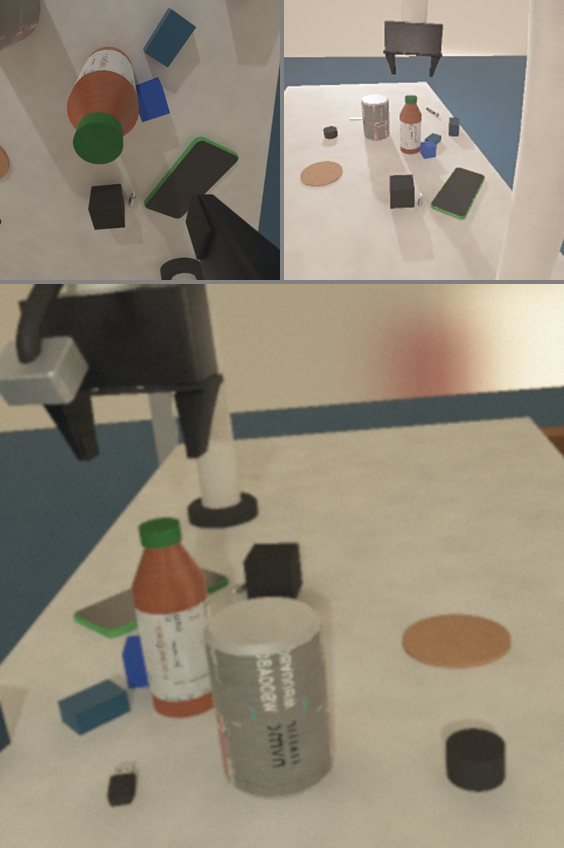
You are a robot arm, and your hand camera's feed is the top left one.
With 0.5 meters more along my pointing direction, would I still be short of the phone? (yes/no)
no
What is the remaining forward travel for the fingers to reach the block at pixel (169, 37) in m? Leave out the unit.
0.176
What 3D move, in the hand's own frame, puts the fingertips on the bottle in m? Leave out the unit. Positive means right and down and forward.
(0.001, -0.013, 0.072)
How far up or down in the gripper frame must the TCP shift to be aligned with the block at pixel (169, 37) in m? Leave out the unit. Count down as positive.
-0.039
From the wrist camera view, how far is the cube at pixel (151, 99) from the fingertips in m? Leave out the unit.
0.172
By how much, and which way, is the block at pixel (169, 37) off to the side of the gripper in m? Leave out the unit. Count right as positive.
0.060
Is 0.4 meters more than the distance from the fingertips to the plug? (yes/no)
yes
